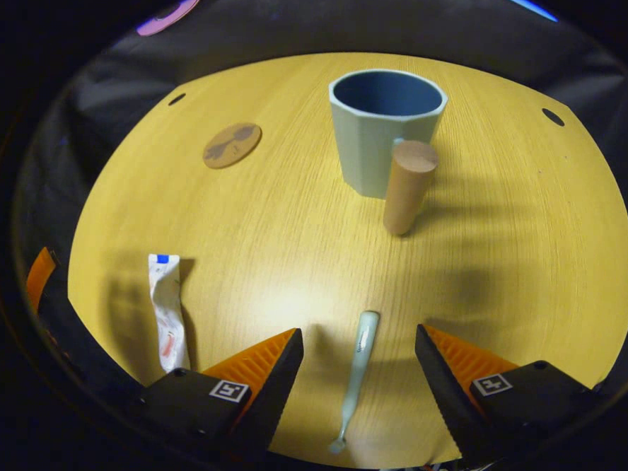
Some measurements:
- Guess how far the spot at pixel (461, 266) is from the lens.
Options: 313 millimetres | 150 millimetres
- 150 millimetres
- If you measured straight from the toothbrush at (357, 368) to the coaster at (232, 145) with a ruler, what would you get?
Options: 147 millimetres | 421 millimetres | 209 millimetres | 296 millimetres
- 296 millimetres
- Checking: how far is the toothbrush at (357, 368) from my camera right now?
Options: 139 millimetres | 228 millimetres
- 139 millimetres
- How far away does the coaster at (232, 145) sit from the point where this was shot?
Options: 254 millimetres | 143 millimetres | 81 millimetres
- 254 millimetres
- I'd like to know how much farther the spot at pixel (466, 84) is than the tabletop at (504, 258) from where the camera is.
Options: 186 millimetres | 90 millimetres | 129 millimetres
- 90 millimetres
